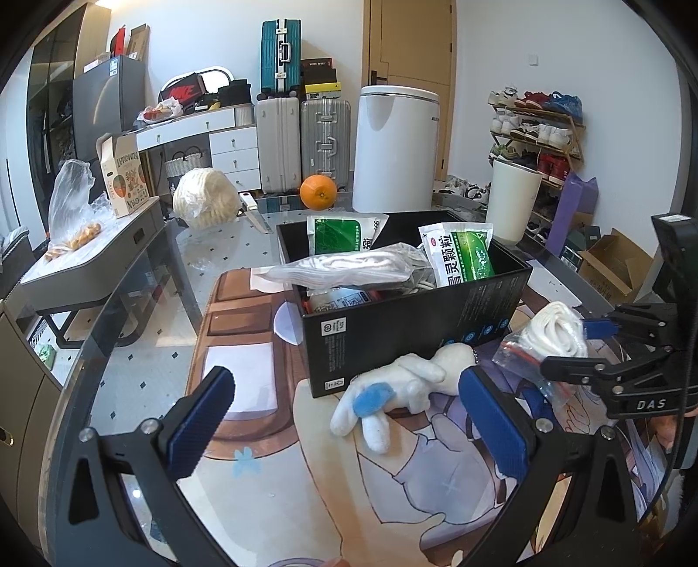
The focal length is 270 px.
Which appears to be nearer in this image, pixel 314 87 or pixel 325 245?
pixel 325 245

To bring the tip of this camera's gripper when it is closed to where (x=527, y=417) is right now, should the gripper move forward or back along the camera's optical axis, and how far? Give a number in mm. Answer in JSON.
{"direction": "back", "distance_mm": 65}

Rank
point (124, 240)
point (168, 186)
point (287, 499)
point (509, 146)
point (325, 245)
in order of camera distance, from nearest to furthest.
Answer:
point (287, 499)
point (325, 245)
point (124, 240)
point (509, 146)
point (168, 186)

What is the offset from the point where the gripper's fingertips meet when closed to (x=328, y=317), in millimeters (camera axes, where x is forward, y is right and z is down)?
(0, -9, -21)

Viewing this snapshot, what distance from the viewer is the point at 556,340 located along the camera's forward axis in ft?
0.517

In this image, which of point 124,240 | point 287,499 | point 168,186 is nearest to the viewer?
point 287,499

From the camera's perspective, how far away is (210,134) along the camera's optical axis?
1.447 metres

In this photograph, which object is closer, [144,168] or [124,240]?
[124,240]

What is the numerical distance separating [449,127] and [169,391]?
2.859 metres

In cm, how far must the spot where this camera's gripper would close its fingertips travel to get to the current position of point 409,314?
4.7

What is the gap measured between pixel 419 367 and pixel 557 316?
5.19 inches

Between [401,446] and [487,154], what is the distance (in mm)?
2393

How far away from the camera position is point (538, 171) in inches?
46.73

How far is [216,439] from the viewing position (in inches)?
5.33

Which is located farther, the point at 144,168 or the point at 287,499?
the point at 144,168

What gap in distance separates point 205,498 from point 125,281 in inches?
12.33

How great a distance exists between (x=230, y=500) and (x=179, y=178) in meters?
2.161

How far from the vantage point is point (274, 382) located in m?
0.177

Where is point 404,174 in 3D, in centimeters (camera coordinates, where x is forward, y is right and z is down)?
(39.0, 9.0, -18.2)

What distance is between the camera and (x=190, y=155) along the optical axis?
151.9cm

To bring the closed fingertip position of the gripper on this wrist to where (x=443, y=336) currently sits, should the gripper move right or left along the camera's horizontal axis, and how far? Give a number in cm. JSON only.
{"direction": "right", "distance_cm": 6.8}

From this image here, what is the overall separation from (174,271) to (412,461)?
1.097 ft

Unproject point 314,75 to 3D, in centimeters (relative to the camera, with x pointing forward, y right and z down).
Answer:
(146.0, -23.8, -153.7)

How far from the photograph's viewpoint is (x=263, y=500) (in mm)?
108

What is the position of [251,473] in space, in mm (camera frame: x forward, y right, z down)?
(121, -56, 106)

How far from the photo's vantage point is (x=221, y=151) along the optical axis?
154.5 centimetres

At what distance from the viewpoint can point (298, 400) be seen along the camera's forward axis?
0.166m
